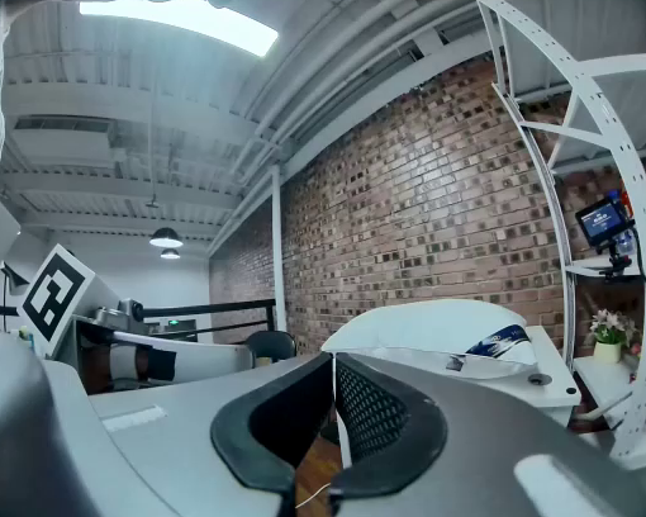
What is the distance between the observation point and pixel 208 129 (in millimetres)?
1678

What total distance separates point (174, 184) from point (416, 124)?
375.1 cm

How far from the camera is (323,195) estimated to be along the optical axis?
1713 mm

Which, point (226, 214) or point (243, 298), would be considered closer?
point (243, 298)

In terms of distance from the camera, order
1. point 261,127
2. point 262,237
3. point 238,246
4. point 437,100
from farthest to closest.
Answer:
point 238,246 > point 262,237 > point 261,127 > point 437,100

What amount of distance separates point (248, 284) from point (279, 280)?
4.377 feet

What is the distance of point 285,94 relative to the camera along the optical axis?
1.281m

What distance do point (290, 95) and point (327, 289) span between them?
167.0cm

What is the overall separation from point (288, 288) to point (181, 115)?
2.193 meters

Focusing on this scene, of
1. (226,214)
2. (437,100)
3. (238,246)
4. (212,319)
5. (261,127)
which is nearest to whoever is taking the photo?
(437,100)

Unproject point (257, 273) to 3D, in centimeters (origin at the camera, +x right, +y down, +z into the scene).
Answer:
(-96.5, 21.4, 276.5)

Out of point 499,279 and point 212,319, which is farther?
point 212,319

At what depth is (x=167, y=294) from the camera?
13.329 feet

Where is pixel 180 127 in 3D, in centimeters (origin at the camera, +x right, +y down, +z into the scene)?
(-149.2, -134.9, 151.0)

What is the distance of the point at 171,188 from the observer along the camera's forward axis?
2815 millimetres

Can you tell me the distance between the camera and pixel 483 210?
0.766 meters

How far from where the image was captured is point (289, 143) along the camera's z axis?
7.388ft

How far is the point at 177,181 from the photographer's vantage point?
2799 mm

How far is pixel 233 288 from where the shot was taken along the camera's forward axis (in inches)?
144.83

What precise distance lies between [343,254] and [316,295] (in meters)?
0.499

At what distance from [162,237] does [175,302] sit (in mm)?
2617

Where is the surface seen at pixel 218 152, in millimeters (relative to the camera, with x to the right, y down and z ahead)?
(-1484, -1482, 2338)

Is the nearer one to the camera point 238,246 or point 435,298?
point 435,298
